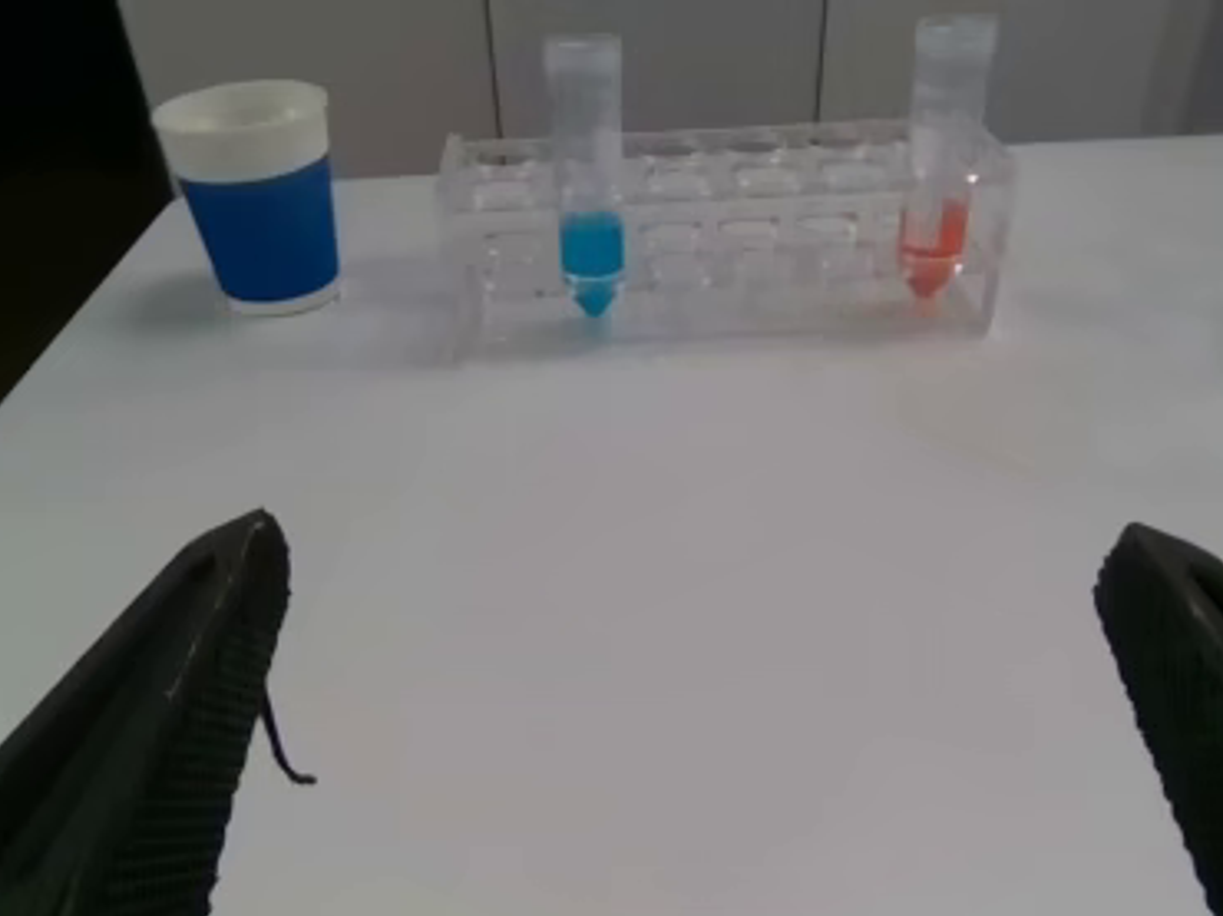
The real-world length of the white-and-blue paper cup comes to approximately 106mm.
A grasp on the white-and-blue paper cup requires a jaw opening of about 62mm.
The estimated depth of the blue test tube at column 580, row 54 from the camera is 417mm.
